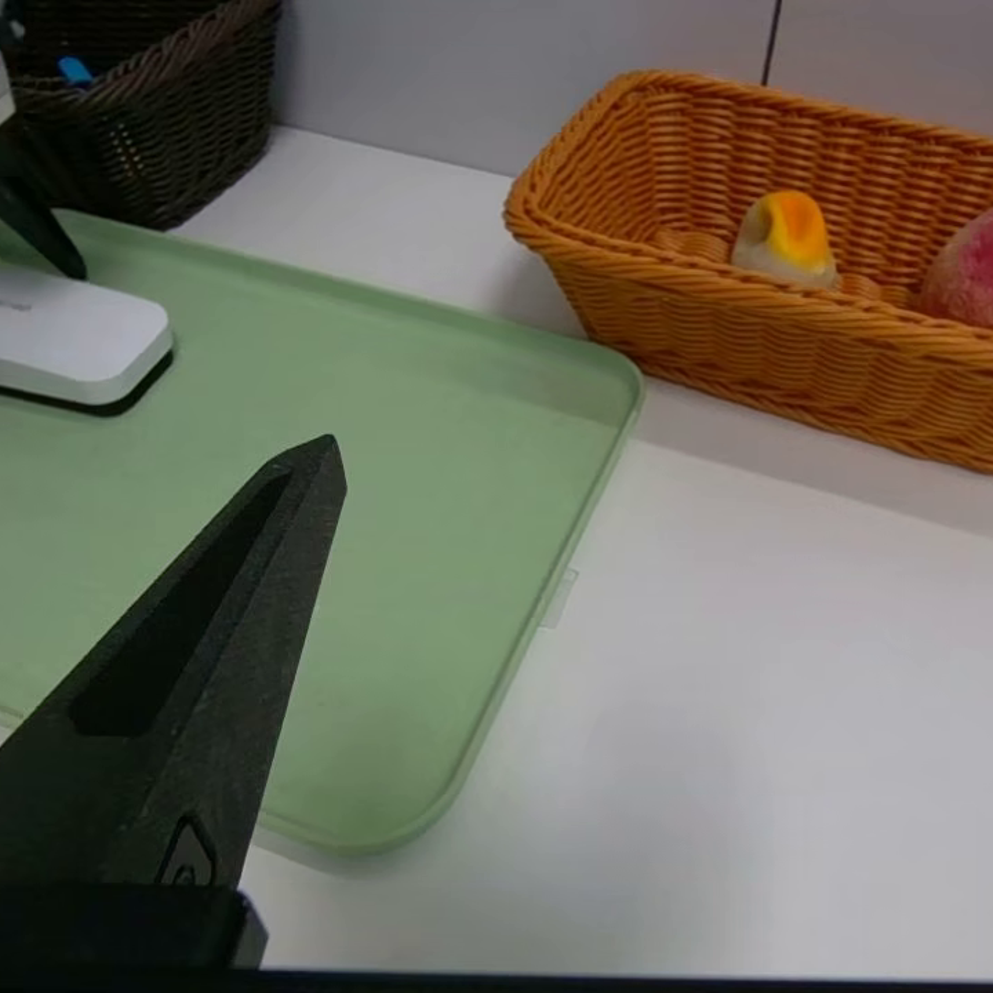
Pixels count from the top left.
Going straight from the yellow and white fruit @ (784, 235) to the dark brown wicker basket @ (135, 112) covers 330 mm.
